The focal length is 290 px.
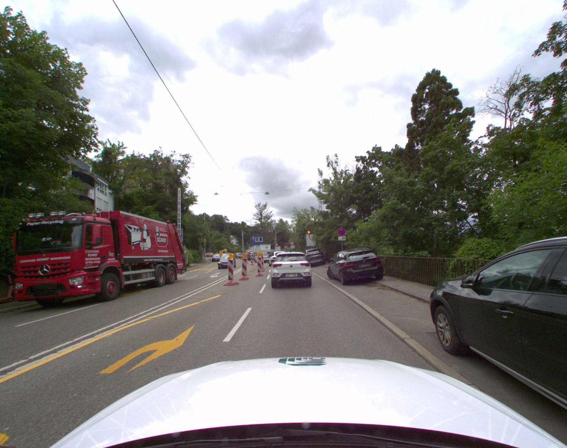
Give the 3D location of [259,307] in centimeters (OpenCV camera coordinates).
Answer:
(-64, 230, 783)

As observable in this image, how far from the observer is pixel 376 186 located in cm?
2808

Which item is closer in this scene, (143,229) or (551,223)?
(551,223)

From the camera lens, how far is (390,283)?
10298mm

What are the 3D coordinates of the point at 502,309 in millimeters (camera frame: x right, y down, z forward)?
(2070, 791, 2544)

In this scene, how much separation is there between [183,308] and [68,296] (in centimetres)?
657

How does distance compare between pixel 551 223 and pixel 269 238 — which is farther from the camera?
pixel 269 238

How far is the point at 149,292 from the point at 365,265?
9.57 m

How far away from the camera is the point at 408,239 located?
14.6 m

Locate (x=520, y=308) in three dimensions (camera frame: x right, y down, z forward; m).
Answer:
(2.06, 0.72, 2.33)

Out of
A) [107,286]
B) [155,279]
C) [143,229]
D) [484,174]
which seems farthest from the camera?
[484,174]

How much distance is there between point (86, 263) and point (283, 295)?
7.07 meters

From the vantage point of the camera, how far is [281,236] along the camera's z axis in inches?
2864

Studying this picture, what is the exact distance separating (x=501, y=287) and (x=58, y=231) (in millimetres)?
14190

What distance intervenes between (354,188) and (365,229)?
13208 mm

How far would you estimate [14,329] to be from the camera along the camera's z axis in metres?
6.93

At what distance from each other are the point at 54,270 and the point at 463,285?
491 inches

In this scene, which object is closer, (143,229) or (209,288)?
(209,288)

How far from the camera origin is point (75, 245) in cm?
1061

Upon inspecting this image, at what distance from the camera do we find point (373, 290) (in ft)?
31.9

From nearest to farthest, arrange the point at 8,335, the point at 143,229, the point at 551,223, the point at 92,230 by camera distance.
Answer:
the point at 8,335 < the point at 551,223 < the point at 92,230 < the point at 143,229

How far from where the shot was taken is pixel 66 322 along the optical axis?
7.37 metres

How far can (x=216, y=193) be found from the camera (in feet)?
112
